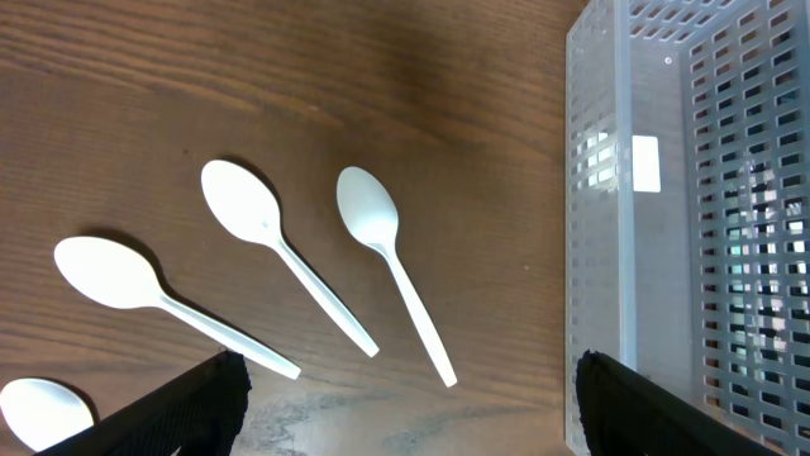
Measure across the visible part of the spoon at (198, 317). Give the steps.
Actual span ≈ 17.2 cm
Endpoints: (57, 247), (297, 367)
Span in the image = √((297 - 57)² + (367 - 247)²) = 268 px
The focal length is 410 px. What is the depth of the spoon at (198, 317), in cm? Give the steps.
Distance from the camera = focal length · actual span / span in the image = 410 · 17.2 / 268 = 26.3 cm
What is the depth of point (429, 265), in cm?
29.7
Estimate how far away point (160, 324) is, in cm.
27.0
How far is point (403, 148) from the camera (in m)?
0.305
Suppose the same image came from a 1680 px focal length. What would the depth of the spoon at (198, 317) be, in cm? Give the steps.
Distance from the camera = focal length · actual span / span in the image = 1680 · 17.2 / 268 = 107.8 cm
